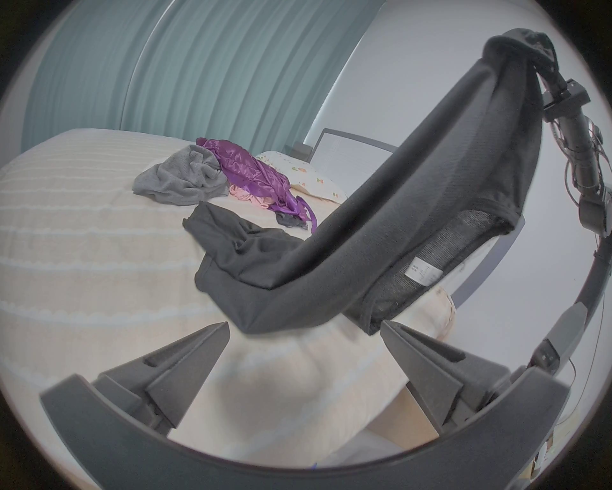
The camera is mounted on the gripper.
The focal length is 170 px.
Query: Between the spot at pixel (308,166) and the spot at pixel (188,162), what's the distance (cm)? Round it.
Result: 104 centimeters
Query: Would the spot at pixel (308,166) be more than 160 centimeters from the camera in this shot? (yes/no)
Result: no
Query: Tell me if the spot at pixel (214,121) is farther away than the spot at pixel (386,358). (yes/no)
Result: yes
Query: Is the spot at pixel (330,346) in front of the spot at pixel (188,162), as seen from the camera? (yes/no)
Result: yes
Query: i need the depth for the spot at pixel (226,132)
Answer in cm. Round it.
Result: 118 centimeters
